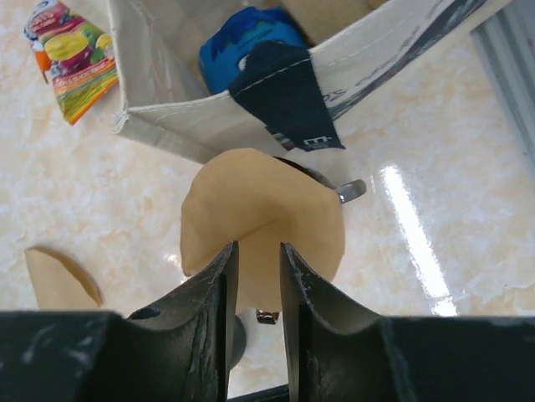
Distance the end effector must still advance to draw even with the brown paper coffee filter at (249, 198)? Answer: 5.3 centimetres
